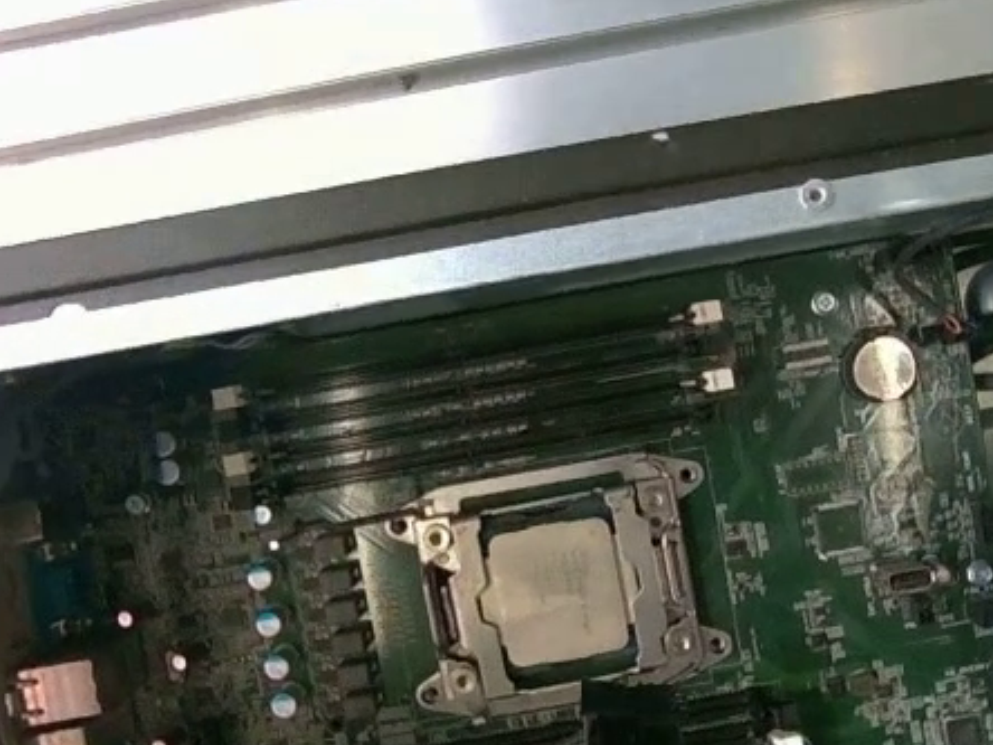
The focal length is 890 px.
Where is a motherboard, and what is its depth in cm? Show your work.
Pixel: (336, 571)
Opposite edges: (32, 622), (992, 533)
Apparent span = sqrt((992 - 32)**2 + (622 - 533)**2) = 964 px
True span ~ 30.7 cm
Depth = focal length * true span / apparent span = 890 * 30.7 / 964 = 28.3 cm
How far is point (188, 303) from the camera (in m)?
0.14
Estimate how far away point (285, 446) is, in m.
0.28
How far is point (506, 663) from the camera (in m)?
0.28
